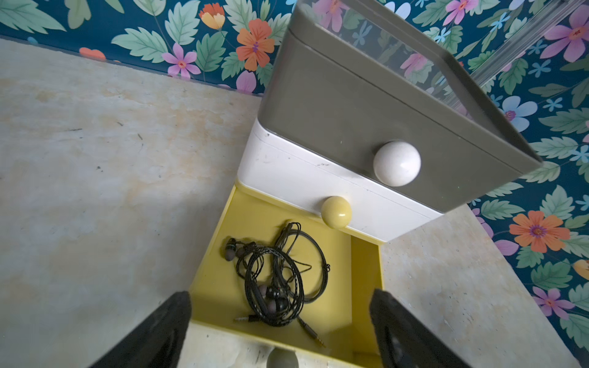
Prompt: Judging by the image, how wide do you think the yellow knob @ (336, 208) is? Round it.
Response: Around 3 centimetres.

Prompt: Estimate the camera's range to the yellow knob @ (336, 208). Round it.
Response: Around 19 centimetres.

